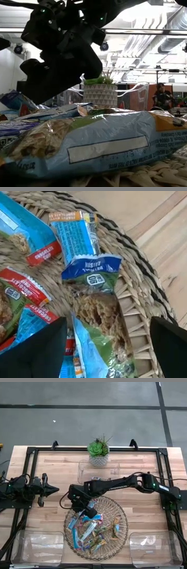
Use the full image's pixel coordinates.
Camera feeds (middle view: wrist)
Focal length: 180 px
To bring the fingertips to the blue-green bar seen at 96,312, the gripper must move 7 millimeters to the left, 6 millimeters up and 3 millimeters forward.
